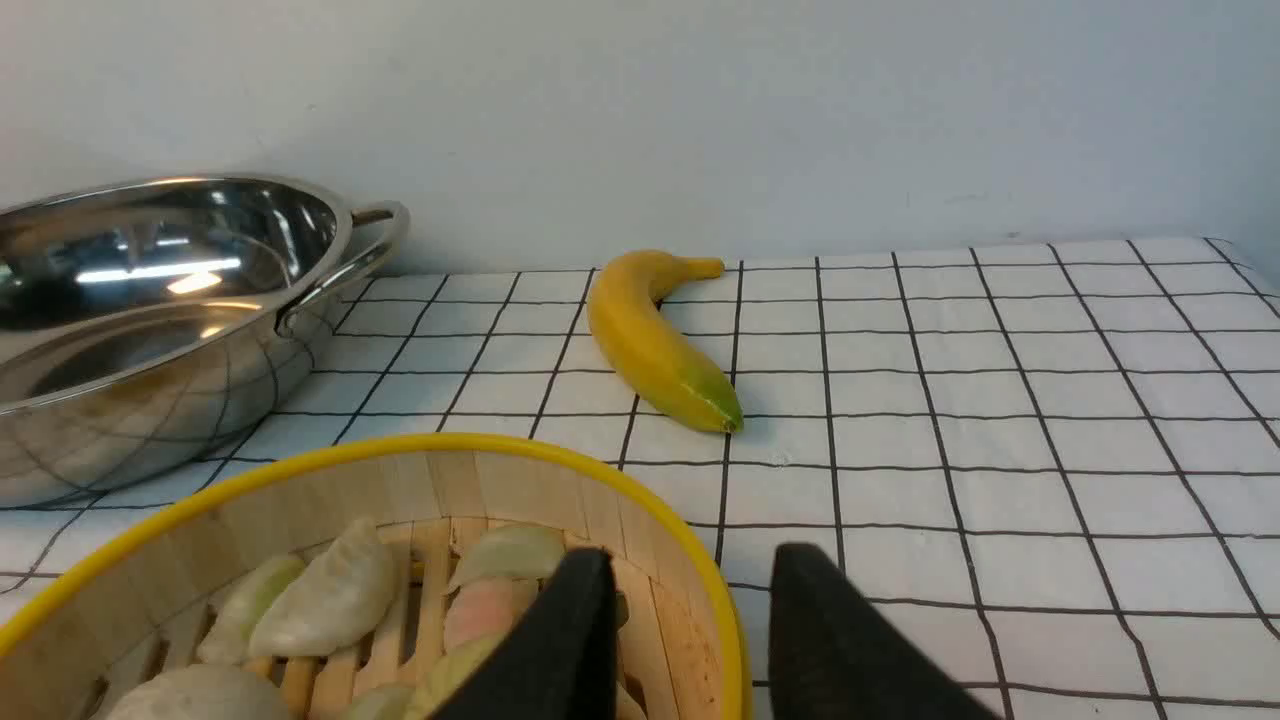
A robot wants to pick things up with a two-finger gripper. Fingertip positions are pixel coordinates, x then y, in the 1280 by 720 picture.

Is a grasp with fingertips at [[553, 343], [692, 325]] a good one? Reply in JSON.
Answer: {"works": true}

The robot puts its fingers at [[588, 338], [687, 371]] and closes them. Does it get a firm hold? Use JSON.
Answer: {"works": false, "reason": "too_narrow"}

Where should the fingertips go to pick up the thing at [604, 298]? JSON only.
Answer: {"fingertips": [[561, 350], [695, 336]]}

